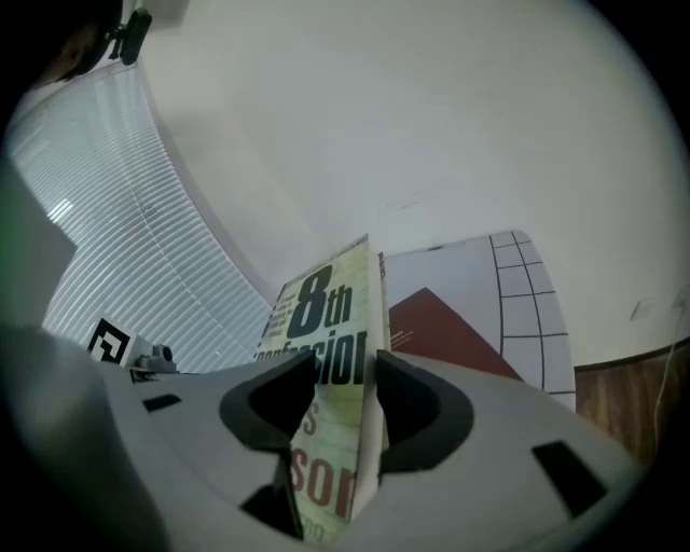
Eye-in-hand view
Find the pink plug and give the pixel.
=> Not in frame
